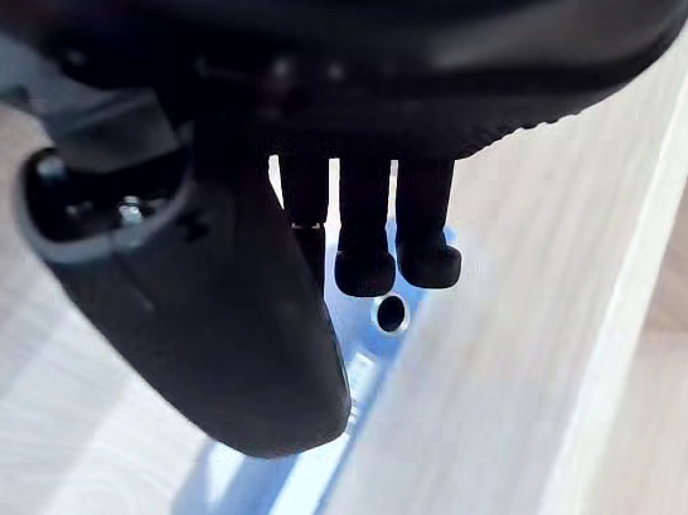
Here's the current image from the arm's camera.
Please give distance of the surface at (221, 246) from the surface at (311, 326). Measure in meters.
0.024 m
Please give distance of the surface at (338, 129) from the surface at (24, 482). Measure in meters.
0.451 m
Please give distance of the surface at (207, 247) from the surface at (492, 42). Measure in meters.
0.047 m
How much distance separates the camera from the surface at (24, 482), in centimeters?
33.7 cm
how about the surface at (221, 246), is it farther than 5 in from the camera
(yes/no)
no
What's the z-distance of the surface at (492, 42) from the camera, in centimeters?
5.0 cm
